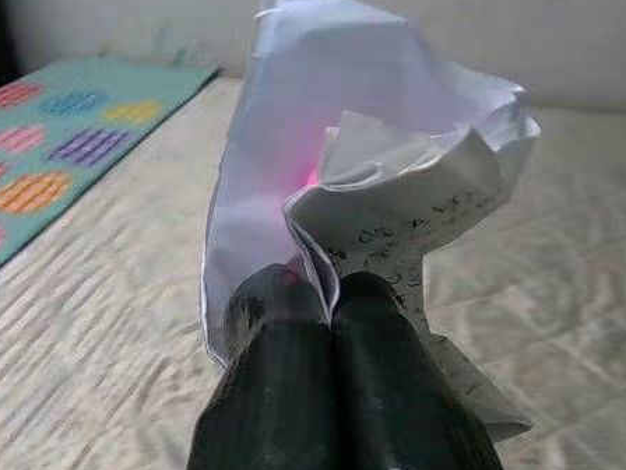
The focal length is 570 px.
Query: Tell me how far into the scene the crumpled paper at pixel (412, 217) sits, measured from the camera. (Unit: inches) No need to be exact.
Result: 4
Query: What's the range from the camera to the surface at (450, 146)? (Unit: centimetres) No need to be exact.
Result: 10
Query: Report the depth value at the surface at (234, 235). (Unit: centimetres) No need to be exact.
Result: 11
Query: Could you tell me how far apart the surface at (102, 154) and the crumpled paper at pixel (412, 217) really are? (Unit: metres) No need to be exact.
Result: 0.95
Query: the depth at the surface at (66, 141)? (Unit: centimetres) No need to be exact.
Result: 100
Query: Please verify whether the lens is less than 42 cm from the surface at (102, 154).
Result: nope
